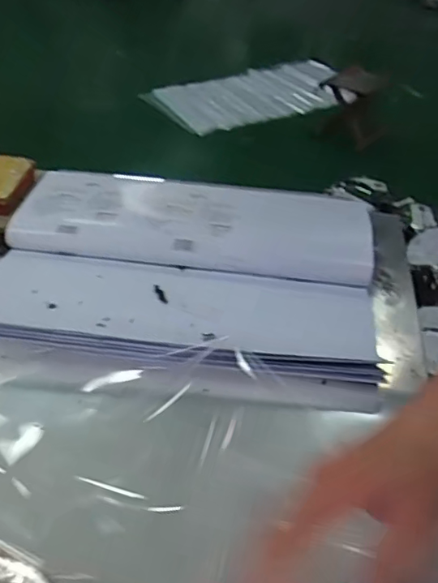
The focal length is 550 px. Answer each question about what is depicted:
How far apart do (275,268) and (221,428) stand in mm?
234

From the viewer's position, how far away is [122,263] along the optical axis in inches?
29.16

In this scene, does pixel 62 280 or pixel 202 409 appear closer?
pixel 202 409

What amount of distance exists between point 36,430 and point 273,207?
17.01 inches

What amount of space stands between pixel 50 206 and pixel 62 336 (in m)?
0.265

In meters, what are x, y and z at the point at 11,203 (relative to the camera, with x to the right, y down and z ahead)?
(-0.299, -0.128, 0.786)

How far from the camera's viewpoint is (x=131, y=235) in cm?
75.6

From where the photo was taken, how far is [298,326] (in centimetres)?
68.8

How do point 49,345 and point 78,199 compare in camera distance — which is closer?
point 49,345

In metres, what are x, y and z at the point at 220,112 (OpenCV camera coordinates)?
(0.006, -0.884, 2.732)

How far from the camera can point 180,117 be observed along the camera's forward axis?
2.689 m

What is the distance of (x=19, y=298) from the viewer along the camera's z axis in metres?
0.645

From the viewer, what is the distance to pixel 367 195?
2.040m

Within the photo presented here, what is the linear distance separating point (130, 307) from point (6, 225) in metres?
0.246

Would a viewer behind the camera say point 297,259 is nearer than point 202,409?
No

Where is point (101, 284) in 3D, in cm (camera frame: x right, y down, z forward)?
(-14.8, -0.9, 69.1)

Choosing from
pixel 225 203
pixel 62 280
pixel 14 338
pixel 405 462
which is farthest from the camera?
pixel 225 203

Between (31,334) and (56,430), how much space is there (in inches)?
4.36

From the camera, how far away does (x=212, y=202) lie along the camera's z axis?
0.799 m

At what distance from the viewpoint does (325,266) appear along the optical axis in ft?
2.447

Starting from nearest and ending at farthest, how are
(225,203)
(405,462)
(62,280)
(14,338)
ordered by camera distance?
(405,462), (14,338), (62,280), (225,203)

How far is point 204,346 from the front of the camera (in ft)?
1.953

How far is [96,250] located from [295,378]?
0.325 m
